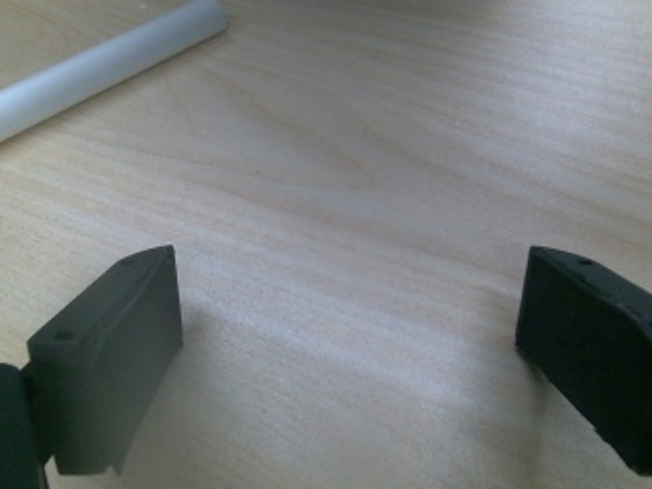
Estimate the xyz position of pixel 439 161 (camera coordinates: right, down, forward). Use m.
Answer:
(0.033, -0.025, 0.133)

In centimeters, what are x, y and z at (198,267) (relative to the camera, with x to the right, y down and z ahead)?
(-3.3, 0.6, 11.3)

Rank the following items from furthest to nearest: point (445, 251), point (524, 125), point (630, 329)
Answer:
1. point (524, 125)
2. point (445, 251)
3. point (630, 329)

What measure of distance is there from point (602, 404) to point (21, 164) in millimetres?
153

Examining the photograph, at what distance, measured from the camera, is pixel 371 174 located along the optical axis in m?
0.129

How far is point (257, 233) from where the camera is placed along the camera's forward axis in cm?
11.8

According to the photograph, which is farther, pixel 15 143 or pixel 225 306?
pixel 15 143

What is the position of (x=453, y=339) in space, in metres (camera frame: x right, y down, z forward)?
(0.030, 0.023, 0.107)

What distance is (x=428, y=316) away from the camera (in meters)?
0.109

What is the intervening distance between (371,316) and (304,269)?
2.1 cm

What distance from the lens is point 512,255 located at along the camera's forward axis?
0.389 feet

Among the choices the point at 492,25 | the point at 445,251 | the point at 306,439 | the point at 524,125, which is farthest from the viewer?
the point at 492,25

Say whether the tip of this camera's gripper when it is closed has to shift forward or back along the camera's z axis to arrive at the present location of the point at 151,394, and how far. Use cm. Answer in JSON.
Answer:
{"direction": "back", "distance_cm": 2.4}

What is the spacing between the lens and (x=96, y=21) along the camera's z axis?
15.9 cm

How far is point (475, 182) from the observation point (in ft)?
0.425

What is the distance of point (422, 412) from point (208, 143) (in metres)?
0.095

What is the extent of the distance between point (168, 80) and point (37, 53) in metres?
0.050

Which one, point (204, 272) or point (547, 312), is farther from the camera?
point (204, 272)

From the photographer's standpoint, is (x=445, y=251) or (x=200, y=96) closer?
(x=445, y=251)

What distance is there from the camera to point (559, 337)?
81 mm

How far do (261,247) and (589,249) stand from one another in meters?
0.088

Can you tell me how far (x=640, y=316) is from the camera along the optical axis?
0.067 m

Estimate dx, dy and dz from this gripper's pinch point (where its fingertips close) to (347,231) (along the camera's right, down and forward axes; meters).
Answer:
(0.001, -0.012, 0.007)

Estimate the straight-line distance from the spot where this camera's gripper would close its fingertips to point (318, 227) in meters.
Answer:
0.017

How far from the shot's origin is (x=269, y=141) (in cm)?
13.4

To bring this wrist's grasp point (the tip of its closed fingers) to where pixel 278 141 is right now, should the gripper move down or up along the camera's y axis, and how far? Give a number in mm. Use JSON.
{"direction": "up", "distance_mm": 40}

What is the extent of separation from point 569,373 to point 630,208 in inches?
2.86
